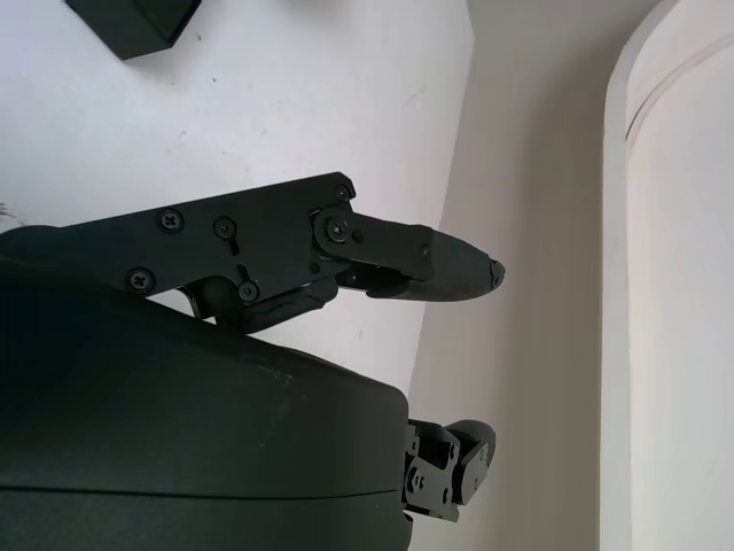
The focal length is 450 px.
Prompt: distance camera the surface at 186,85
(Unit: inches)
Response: Approximately 11.4 inches.

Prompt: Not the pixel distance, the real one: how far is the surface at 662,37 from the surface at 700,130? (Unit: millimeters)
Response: Somewhere around 203 millimeters.

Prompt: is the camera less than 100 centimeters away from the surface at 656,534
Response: Yes.

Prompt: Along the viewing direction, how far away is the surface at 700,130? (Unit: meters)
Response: It's 0.899 meters away.

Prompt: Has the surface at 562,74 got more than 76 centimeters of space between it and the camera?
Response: Yes.

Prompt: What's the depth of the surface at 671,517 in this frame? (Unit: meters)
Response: Its depth is about 0.619 meters.

